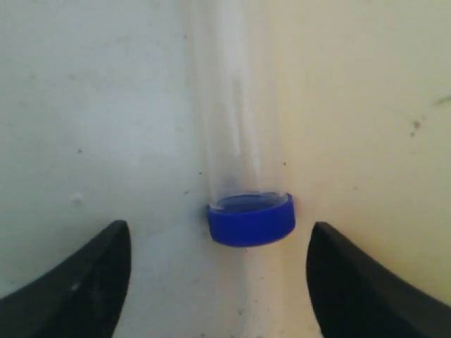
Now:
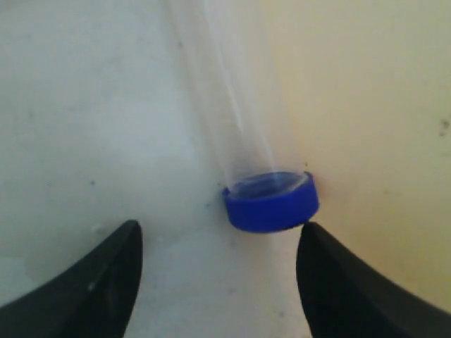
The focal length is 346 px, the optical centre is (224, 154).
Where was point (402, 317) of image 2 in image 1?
on the gripper
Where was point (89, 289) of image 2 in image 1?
on the gripper
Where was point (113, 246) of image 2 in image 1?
on the gripper
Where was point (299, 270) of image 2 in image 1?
on the gripper
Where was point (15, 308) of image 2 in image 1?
on the gripper
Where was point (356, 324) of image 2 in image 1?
on the gripper
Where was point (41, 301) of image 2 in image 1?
on the gripper
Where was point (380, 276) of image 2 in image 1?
on the gripper
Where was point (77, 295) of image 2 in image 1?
on the gripper
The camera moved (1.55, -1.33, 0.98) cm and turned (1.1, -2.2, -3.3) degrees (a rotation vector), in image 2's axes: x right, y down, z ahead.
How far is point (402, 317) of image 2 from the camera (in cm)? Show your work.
Same point in image 1: it moves with the camera, so can't triangulate
Depth by eye: about 6.7 cm
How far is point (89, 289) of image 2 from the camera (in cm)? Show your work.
Same point in image 1: it moves with the camera, so can't triangulate
Depth by eye: about 7.5 cm
